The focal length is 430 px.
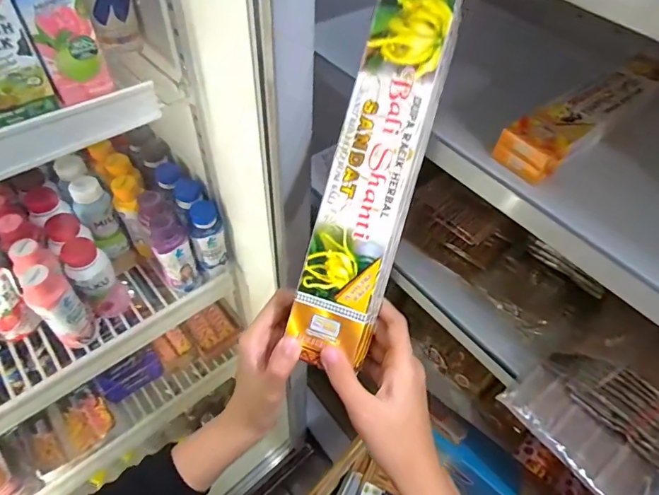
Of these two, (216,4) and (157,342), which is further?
(157,342)

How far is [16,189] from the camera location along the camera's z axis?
61.6 cm

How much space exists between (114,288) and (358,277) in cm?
45.0

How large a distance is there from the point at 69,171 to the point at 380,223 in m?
0.562

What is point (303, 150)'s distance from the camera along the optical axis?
1.278 ft

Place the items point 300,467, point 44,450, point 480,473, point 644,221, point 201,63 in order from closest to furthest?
1. point 201,63
2. point 644,221
3. point 480,473
4. point 44,450
5. point 300,467

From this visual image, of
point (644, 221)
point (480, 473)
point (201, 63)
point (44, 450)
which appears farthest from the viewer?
point (44, 450)

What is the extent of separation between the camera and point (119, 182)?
0.625 meters

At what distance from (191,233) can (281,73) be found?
33.9 cm

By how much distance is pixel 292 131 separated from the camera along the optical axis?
0.369 metres

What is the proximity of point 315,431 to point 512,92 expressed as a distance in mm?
847

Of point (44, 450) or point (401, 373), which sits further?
point (44, 450)

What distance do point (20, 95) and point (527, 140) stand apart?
1.574 ft

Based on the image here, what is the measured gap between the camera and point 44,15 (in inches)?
14.68

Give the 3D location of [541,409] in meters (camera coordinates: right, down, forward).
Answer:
(0.259, 0.197, 0.527)

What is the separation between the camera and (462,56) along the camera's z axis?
823 millimetres

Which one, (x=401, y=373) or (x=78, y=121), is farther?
(x=78, y=121)

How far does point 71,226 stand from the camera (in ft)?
1.983

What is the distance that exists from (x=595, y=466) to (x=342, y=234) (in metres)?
0.439

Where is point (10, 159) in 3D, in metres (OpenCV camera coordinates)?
(-0.271, -0.075, 0.366)

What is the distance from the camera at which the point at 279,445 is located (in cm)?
111.9

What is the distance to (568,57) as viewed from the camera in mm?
764

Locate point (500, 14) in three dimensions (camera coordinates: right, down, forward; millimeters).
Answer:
(305, -416, 770)
